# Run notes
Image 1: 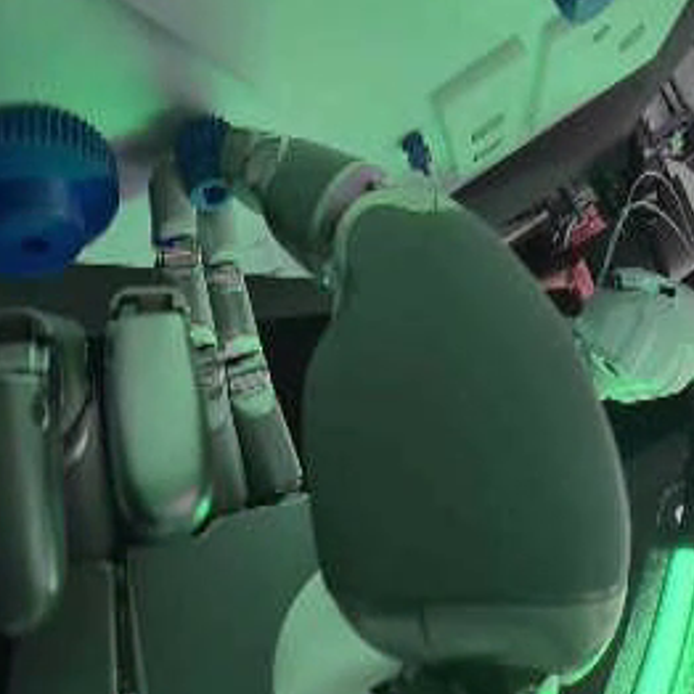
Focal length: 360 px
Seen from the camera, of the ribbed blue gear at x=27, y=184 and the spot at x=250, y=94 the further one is the spot at x=250, y=94.
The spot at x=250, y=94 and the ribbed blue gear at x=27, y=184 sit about 7.5 cm from each other.
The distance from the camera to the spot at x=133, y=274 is 17.3 cm.
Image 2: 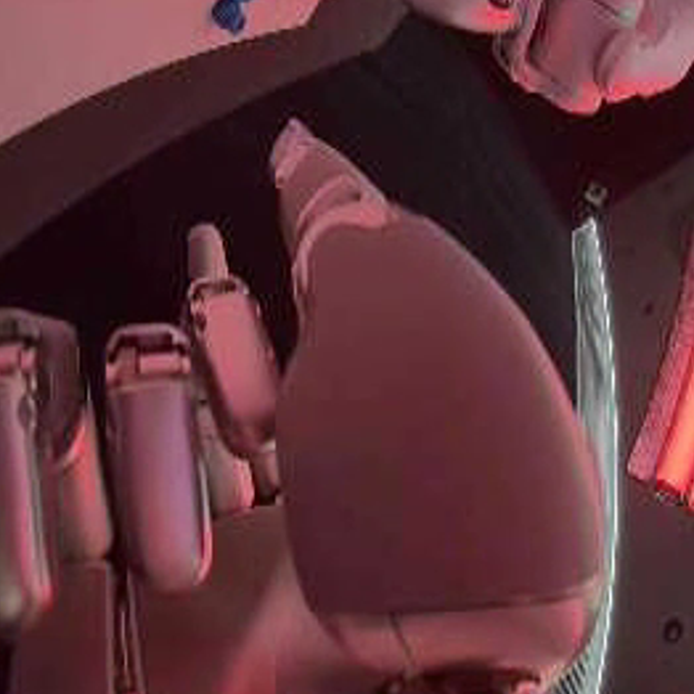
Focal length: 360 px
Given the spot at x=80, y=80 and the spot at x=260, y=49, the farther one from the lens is the spot at x=260, y=49.
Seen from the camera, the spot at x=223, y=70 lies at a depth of 29.7 cm.
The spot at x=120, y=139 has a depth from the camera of 24.0 cm.
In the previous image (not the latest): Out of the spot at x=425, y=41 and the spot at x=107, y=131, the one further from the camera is the spot at x=425, y=41.
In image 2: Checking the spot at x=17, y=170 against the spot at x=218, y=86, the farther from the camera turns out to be the spot at x=218, y=86.
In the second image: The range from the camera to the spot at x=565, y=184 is 207.3 cm.
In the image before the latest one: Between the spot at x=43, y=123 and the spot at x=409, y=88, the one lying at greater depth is the spot at x=409, y=88.
